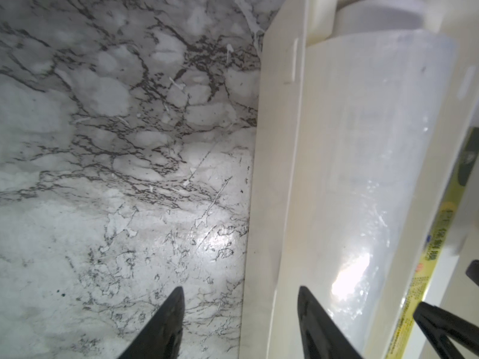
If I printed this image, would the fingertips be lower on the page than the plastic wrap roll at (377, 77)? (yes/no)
Yes

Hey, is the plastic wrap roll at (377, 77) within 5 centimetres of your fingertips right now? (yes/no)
No

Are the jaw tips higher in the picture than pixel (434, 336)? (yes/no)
Yes

